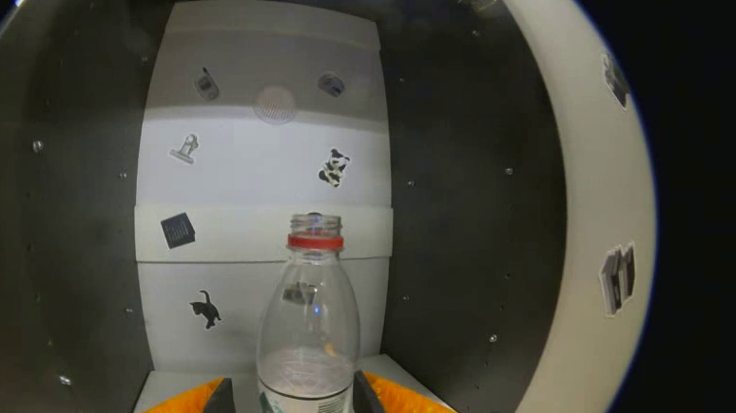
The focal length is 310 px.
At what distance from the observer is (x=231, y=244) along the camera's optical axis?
329mm

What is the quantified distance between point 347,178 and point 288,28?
28.4 cm

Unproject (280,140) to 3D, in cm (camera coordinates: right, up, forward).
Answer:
(-10.8, 9.7, 36.8)

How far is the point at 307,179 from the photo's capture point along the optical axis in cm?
38.2

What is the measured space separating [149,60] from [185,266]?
310 mm

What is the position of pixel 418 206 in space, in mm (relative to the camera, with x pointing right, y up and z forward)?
(64, 1, 376)

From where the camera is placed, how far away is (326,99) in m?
0.403

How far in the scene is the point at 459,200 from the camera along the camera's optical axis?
0.310 metres

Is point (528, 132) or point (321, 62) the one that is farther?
point (321, 62)

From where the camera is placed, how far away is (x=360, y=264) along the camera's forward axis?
409mm

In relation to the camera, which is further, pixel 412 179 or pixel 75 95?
pixel 412 179

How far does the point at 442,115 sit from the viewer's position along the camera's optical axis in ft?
1.084

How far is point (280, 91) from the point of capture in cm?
37.2

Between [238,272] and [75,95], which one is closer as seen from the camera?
[75,95]

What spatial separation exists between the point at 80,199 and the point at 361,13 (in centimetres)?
50.8

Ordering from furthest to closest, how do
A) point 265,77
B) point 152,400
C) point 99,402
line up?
point 265,77, point 152,400, point 99,402

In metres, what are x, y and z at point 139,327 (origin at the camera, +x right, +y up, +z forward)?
(-0.259, -0.160, 0.250)

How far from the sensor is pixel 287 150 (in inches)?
14.65

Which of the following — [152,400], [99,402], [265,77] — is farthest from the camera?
[265,77]

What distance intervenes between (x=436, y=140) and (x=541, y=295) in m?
0.221

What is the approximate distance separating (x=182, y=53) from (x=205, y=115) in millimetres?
124

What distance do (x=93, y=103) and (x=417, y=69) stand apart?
14.50 inches

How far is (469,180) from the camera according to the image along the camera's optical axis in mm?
297
